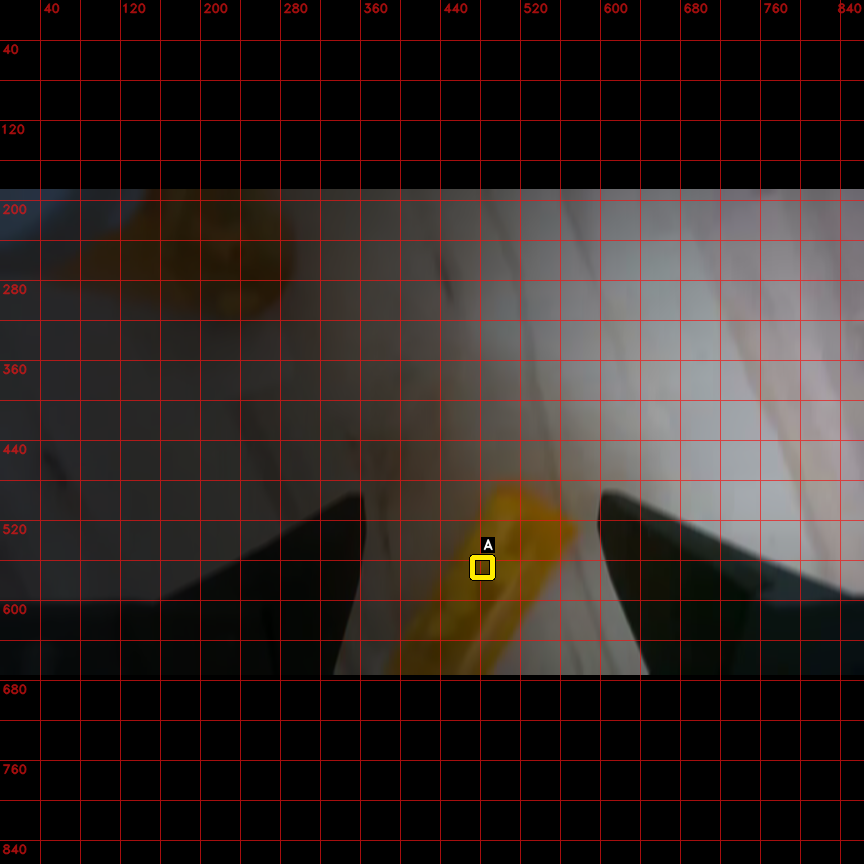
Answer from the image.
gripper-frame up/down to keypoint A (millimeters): 13 down
